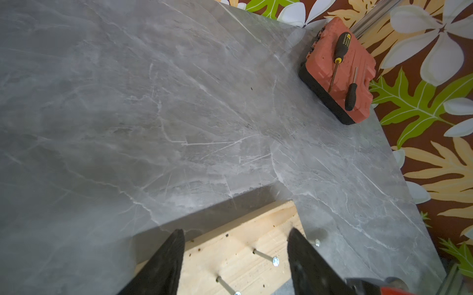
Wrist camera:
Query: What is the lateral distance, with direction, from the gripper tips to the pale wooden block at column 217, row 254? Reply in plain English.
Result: The side offset from the fingertips to the pale wooden block at column 217, row 254 works out to 1.9 cm to the left.
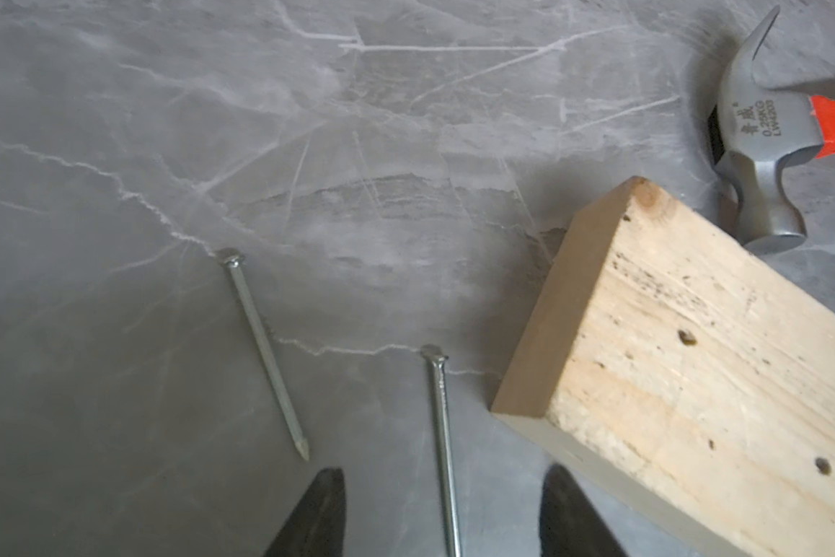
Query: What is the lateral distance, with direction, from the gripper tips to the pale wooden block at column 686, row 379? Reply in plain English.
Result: The side offset from the fingertips to the pale wooden block at column 686, row 379 works out to 6.9 cm to the right.
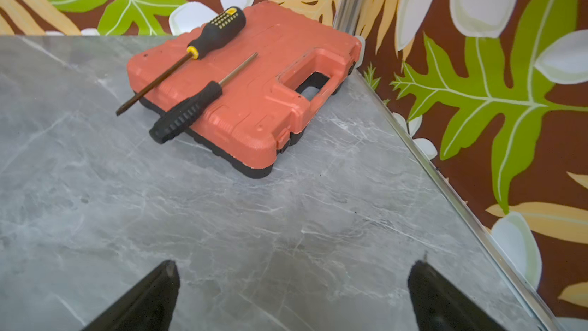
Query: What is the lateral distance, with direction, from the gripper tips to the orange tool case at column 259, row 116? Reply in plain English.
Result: The side offset from the fingertips to the orange tool case at column 259, row 116 works out to 3.3 cm to the left.
